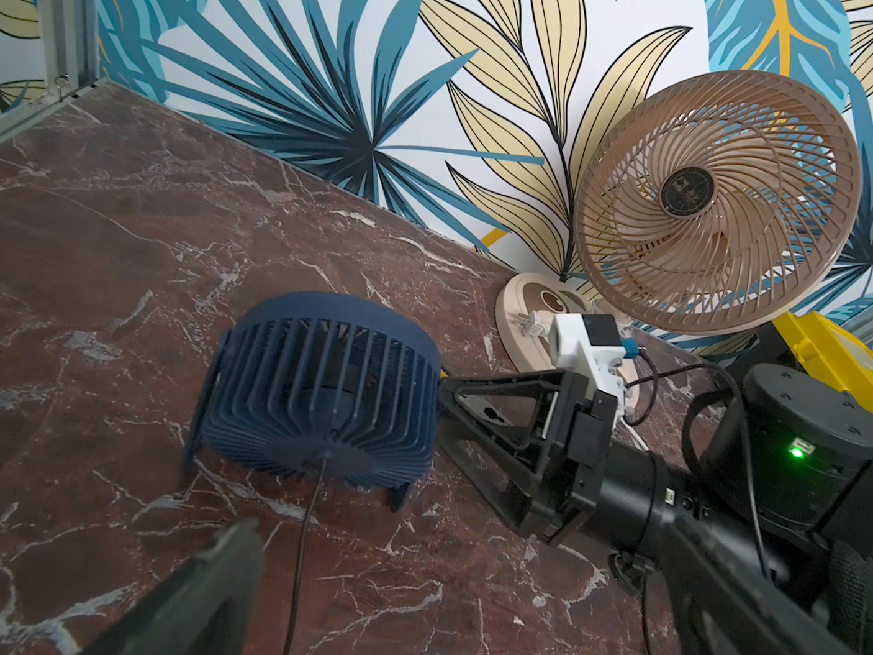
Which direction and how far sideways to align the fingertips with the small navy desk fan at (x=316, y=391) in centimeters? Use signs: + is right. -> -7.0
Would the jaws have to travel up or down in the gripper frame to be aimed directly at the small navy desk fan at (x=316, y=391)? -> down
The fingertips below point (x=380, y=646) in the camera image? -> no
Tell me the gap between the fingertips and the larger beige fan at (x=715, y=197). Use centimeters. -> 38.9
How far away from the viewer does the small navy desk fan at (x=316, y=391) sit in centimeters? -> 20.4
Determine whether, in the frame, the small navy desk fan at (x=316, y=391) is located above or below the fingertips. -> above
